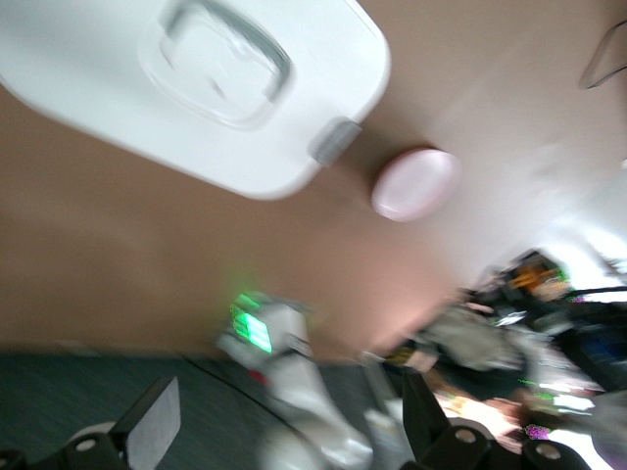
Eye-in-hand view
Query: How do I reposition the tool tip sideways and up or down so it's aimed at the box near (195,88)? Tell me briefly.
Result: 105 millimetres to the left and 187 millimetres up.
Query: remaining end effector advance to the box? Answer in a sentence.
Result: The box is 210 millimetres ahead.
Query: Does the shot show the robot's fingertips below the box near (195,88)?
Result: Yes.
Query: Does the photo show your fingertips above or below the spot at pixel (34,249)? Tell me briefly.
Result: The fingertips appear below the spot at pixel (34,249) in the photo.
